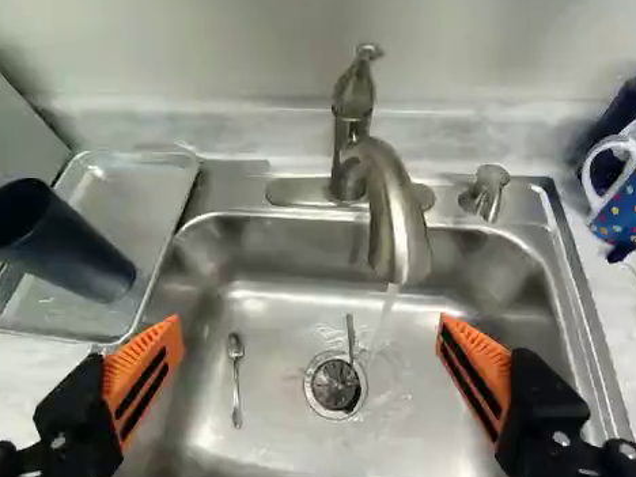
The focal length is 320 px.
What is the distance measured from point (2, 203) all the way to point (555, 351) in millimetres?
646

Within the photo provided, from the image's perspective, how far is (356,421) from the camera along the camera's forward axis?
0.537 m

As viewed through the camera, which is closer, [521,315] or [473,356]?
[473,356]

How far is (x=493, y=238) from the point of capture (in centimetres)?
46.9

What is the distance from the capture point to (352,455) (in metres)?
0.508

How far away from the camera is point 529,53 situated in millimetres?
421

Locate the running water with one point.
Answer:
[383, 315]

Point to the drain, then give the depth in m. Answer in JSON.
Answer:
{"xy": [334, 383], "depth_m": 0.570}

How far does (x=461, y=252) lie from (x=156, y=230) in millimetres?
468

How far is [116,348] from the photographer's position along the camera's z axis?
42.7 centimetres

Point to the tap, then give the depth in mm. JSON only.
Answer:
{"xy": [386, 208], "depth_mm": 261}

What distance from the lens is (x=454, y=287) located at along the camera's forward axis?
1.841 ft

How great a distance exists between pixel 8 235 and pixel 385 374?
56.7 cm

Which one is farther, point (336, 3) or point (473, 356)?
point (336, 3)

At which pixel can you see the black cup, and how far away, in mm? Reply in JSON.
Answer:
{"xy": [63, 245], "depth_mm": 328}

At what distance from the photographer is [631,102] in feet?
1.237

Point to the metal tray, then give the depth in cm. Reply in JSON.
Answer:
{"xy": [112, 184], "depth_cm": 55.4}

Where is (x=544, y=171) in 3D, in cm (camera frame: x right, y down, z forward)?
(35.3, -10.3, 52.2)

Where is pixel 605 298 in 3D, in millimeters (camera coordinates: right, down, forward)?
(358, 75, 412)

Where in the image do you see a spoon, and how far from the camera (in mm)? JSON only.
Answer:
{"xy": [235, 378], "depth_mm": 572}

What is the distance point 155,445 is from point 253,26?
588mm

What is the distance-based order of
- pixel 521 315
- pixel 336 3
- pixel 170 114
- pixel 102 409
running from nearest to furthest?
1. pixel 102 409
2. pixel 336 3
3. pixel 521 315
4. pixel 170 114

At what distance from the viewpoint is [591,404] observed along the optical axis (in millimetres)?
347
